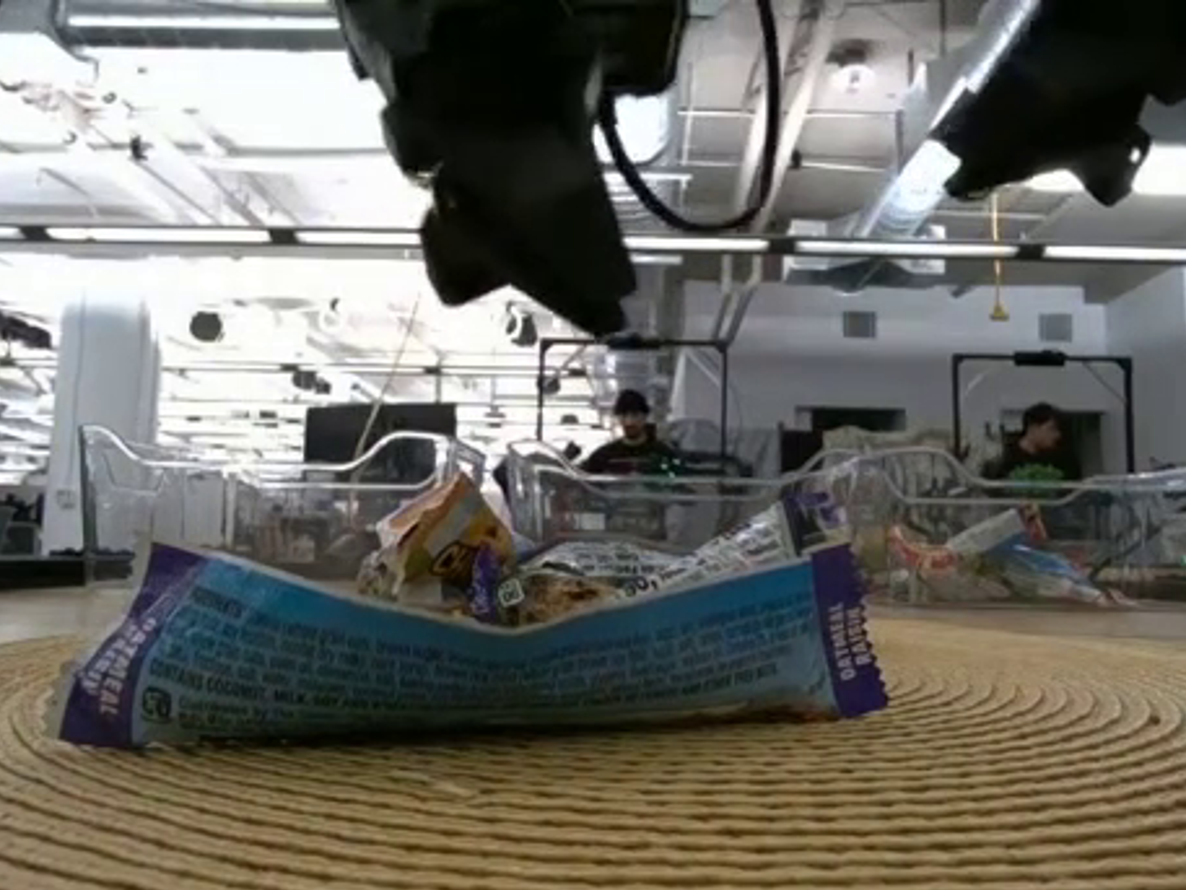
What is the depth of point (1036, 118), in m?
0.319
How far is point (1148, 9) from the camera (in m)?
0.290
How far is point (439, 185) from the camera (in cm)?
30.0
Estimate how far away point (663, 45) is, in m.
0.303
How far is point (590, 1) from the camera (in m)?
0.279
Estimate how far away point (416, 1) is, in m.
0.213
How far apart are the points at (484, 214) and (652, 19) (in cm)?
8.9
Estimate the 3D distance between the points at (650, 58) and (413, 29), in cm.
8.8
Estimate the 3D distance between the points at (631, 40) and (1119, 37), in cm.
17.5
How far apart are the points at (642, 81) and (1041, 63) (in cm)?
15.0
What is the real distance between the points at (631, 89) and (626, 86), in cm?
0.3
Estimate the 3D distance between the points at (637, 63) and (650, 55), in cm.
0.6
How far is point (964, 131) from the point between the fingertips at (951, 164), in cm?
1.9
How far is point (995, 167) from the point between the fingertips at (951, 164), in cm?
2.3
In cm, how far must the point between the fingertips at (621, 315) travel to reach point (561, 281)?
2.8
